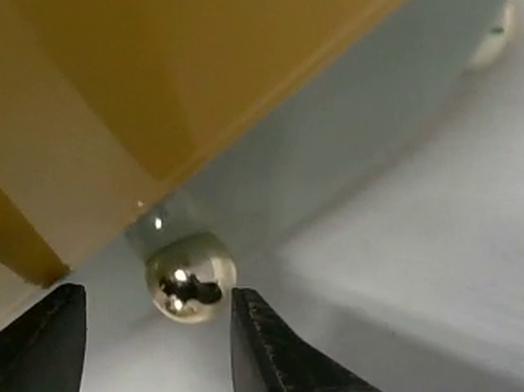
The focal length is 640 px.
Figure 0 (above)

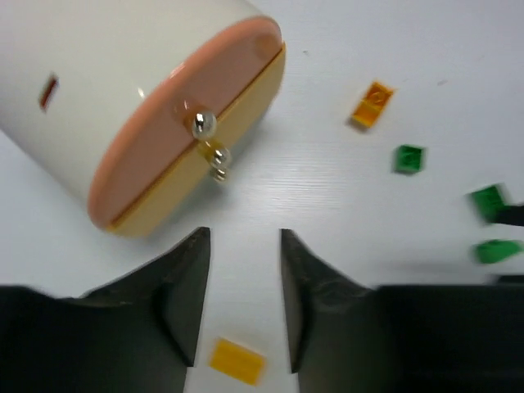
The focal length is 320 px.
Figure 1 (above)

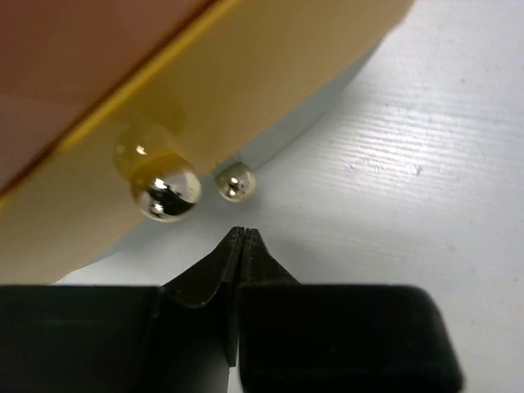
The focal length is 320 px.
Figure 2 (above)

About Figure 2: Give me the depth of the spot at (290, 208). 237 mm
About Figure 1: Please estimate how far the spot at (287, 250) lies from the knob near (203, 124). 141 mm
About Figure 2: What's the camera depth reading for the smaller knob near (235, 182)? 180 mm
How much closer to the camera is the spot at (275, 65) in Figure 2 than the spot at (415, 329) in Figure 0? 87 mm
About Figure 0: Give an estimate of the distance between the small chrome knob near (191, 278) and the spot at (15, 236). 55 mm
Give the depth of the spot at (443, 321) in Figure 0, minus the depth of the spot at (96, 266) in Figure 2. -98 mm
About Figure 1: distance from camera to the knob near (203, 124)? 226 mm
